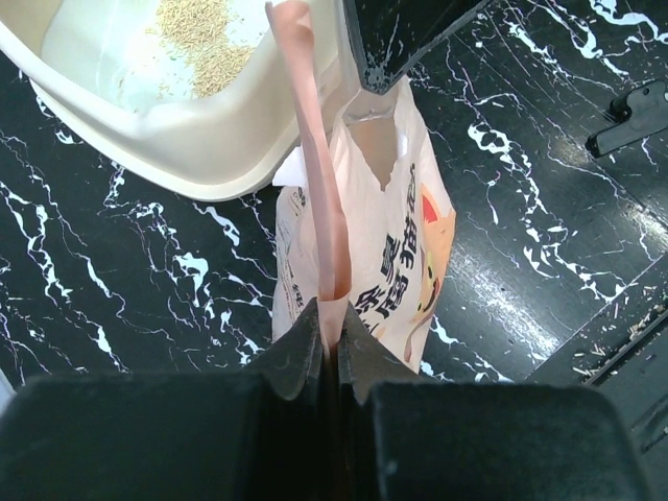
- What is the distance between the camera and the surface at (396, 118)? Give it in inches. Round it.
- Its depth is about 8 inches.
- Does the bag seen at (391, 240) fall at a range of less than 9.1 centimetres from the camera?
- no
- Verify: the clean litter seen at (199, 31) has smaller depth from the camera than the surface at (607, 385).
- no
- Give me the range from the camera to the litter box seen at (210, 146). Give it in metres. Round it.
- It's about 0.29 metres away.
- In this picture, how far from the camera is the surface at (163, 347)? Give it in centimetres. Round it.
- The surface at (163, 347) sits about 41 centimetres away.
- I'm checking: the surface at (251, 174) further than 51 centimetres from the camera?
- no
